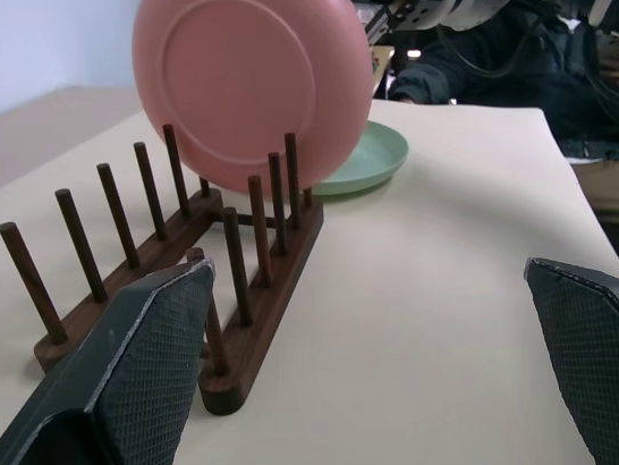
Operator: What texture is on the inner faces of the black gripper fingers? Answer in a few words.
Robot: A fine grid-like texture
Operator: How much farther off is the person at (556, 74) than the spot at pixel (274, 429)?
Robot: 29.1 inches
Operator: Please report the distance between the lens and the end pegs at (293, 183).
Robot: 13.5 inches
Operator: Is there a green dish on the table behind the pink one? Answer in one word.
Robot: Yes
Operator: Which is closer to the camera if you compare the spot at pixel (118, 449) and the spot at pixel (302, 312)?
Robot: the spot at pixel (118, 449)
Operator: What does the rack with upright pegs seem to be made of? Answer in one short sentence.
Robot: It seems to be made of dark brown wood.
